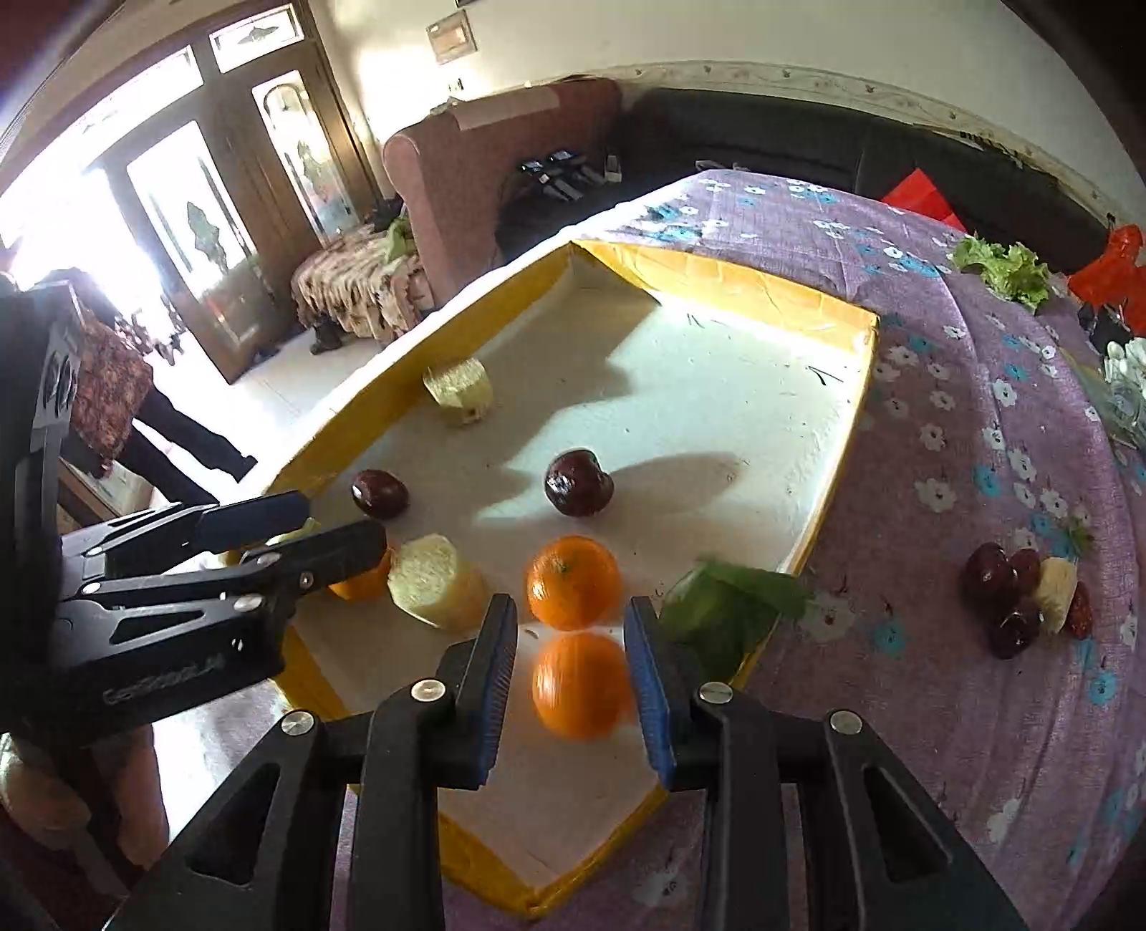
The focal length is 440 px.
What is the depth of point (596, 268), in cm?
29.7
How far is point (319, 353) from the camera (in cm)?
203.6
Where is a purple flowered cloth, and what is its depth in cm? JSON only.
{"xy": [925, 680], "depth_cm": 12.1}
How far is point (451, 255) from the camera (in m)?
1.151
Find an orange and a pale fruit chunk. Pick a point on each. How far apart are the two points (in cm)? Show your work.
Orange: at (574, 576), depth ~ 15.1 cm
Pale fruit chunk: at (435, 586), depth ~ 15.3 cm
Difference in the image plane ~ 5.1 cm
Depth difference = 15.3 - 15.1 = 0.2 cm
Straight-line distance = sqrt(difference in the image plane**2 + depth difference**2) = sqrt(5.1**2 + 0.2**2) = 5.1 cm
